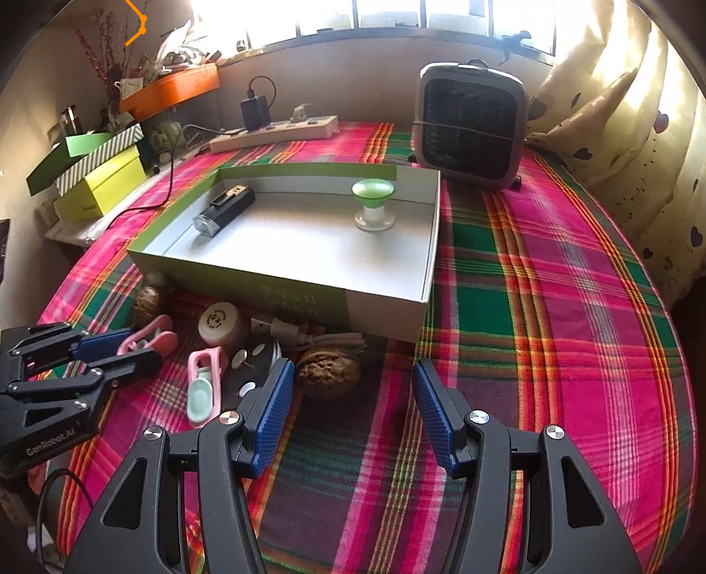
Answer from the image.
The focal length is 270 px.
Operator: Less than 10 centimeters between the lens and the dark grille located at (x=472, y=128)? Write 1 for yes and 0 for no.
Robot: 0
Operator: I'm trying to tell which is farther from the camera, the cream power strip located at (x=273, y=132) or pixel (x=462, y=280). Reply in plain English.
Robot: The cream power strip located at (x=273, y=132) is further away.
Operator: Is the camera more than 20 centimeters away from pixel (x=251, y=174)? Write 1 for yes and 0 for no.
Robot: 1
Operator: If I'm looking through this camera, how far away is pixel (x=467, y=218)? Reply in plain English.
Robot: 21.8 centimeters or so.
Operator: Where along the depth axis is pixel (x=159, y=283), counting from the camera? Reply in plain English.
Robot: That's 16.3 centimeters.
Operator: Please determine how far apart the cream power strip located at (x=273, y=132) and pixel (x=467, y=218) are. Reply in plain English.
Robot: About 37.3 centimeters.
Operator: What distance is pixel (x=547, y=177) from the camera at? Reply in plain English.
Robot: The camera is 29.4 centimeters from pixel (x=547, y=177).
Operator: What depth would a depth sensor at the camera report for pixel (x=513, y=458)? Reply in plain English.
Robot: Depth: 6.1 centimeters.
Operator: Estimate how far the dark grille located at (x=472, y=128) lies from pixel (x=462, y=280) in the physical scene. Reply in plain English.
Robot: Looks like 16.2 centimeters.
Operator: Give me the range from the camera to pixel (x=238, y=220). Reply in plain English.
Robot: Maybe 23.8 centimeters.
